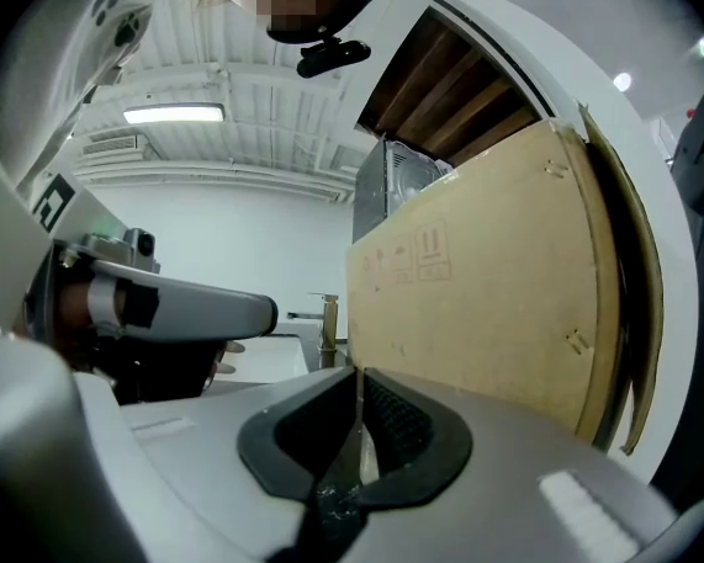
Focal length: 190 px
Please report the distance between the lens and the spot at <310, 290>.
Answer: 2.541 meters
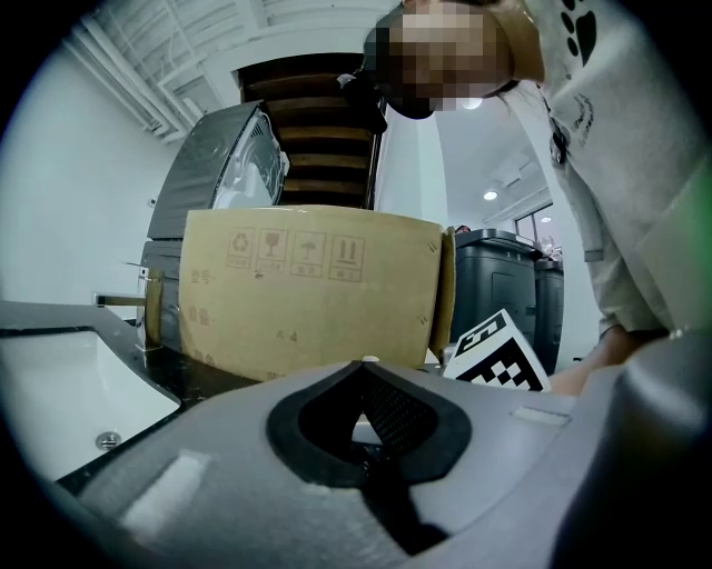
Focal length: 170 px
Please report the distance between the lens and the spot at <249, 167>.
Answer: 0.658 meters
